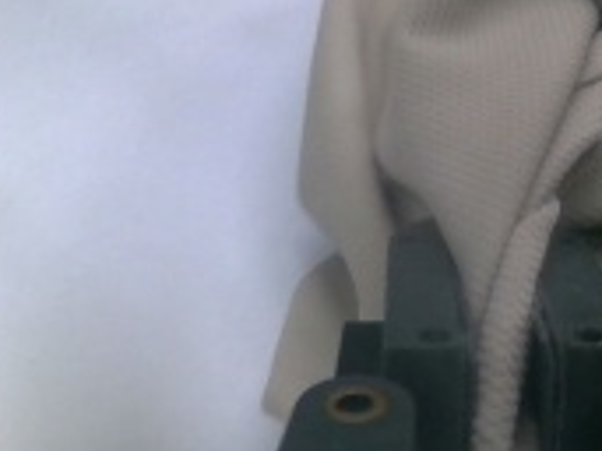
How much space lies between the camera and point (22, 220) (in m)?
0.198

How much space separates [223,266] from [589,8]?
3.98 inches

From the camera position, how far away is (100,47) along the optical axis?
0.247 metres

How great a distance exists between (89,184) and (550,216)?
0.457ft

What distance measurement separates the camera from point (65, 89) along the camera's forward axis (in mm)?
234

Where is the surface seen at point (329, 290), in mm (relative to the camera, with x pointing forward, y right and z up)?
(170, 7, -14)

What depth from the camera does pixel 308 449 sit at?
0.213ft

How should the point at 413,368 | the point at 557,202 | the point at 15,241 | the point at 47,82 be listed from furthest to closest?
the point at 47,82 → the point at 15,241 → the point at 557,202 → the point at 413,368

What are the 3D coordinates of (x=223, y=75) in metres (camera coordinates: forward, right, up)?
(0.231, -0.022, 0.044)

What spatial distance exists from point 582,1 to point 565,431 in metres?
0.068

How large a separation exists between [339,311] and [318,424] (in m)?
0.097

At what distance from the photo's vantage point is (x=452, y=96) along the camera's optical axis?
104 millimetres

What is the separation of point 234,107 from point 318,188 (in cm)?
8.4

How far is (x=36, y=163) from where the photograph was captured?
21.2 cm

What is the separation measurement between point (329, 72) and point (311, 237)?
0.057 meters

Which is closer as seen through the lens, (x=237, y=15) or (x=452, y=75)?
(x=452, y=75)

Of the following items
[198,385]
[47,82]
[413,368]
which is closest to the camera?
[413,368]

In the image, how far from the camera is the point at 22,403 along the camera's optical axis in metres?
0.162

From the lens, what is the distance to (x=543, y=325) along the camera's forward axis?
0.081 m

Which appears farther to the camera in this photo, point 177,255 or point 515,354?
point 177,255

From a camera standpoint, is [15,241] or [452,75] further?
[15,241]

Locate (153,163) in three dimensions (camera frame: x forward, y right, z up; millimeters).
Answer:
(207, -37, 16)

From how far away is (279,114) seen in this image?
8.47 inches
